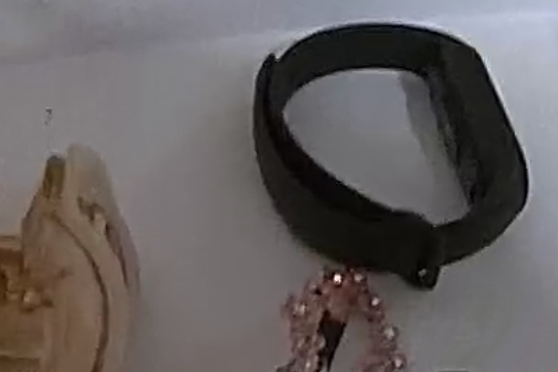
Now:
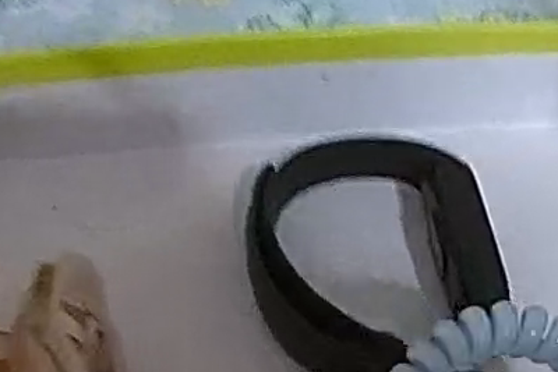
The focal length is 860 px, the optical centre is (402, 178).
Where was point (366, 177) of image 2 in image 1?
[370, 68]
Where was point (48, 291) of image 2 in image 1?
[59, 185]
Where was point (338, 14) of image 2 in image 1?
out of view
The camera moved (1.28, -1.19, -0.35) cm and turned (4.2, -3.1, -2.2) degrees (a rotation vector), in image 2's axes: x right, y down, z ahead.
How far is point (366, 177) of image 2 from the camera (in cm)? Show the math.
Same point in image 1: (370, 68)
Lens distortion: small
Without the rotation = (370, 68) rotated by (-4.2, 3.1, 2.2) degrees = (420, 131)
Parallax in x = 420 - 366 = 54 px
Pixels from centre = 420 - 402 = 18 px
Depth = (focal length * move right - pixels from centre * move ahead) / parallax = (860 * 1.28 - 18 * (-0.35)) / 54 = (1100.8 - (-6.3)) / 54 = 1107.1 / 54 = 20.5 cm
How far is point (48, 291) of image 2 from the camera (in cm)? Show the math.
Same point in image 1: (59, 185)
Lens distortion: too large to triangulate
Estimated depth ~ 14.1 cm
